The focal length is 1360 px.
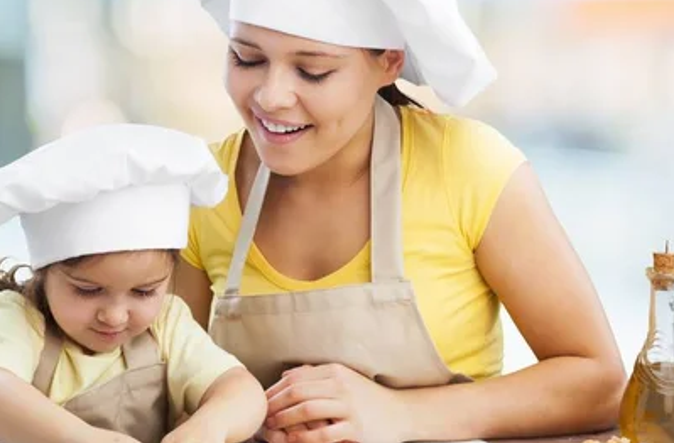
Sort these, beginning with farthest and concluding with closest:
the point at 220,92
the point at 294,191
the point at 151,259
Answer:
1. the point at 220,92
2. the point at 294,191
3. the point at 151,259

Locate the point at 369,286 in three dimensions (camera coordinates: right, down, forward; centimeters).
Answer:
(4, 9, 190)

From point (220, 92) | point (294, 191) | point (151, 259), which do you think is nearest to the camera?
point (151, 259)

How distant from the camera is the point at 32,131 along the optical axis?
13.8ft

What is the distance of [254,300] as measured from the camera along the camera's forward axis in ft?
6.34

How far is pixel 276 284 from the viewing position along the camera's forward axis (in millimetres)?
1982

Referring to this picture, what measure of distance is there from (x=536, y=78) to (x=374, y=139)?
277 cm

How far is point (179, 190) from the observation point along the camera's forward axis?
5.66 ft

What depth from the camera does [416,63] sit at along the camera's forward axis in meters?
1.94

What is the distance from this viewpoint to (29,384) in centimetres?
164

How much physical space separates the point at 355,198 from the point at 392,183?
0.20 feet

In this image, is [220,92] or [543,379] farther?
[220,92]

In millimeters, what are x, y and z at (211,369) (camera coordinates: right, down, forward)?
(-165, 195, 1793)

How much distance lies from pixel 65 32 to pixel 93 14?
162 millimetres

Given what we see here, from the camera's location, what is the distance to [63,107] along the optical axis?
13.9 feet

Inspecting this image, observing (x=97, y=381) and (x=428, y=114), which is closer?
(x=97, y=381)

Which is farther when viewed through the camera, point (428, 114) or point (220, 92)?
point (220, 92)

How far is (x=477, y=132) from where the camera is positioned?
2030 millimetres

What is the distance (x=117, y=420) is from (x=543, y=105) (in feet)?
10.4

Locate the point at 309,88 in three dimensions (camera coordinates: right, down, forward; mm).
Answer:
(-37, -179, 1833)

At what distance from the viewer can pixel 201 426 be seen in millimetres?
1611

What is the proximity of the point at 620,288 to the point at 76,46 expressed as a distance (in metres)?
2.13

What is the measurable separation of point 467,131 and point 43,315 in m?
0.68
